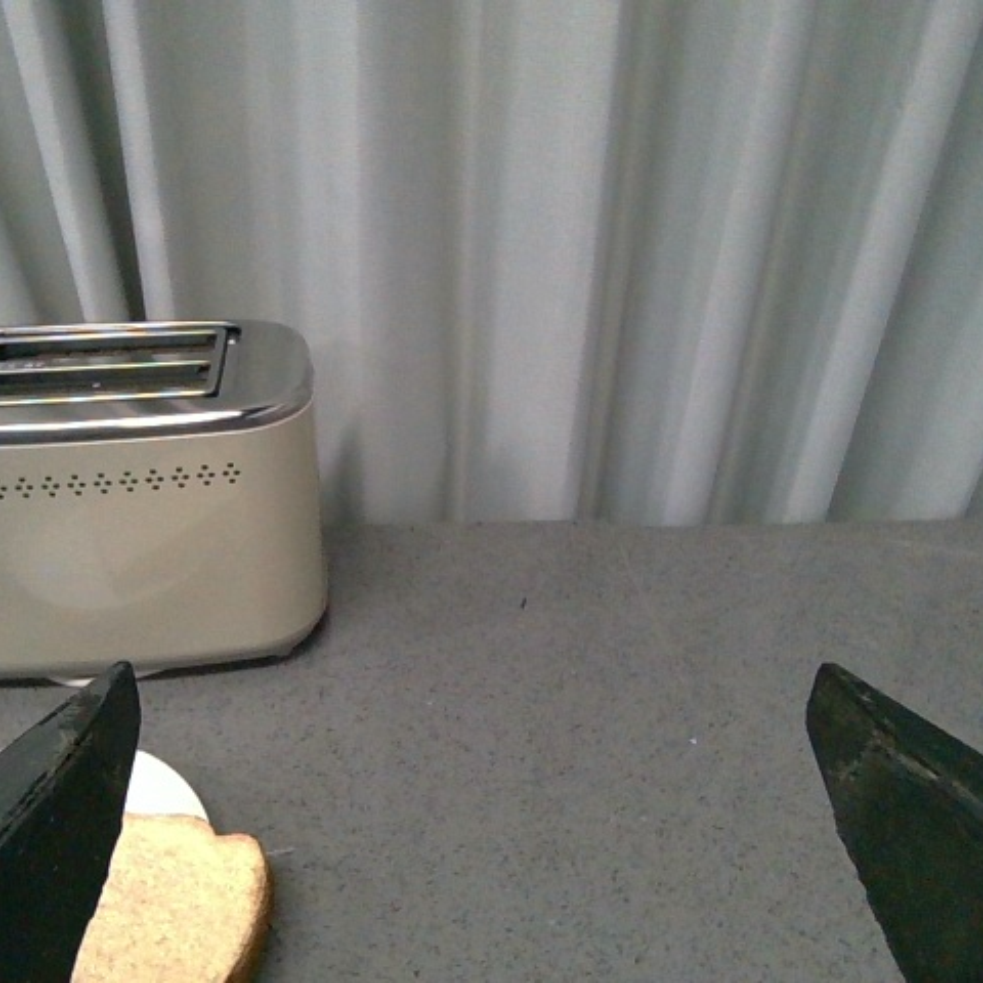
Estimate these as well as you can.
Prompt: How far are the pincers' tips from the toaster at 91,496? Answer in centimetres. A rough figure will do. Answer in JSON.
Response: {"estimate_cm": 37}

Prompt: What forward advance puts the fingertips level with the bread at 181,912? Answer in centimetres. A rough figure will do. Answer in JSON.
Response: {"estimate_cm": 13}

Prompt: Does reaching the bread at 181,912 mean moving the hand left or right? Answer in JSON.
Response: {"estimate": "left"}

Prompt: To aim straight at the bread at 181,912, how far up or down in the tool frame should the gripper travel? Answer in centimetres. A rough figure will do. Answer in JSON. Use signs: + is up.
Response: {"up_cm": -25}

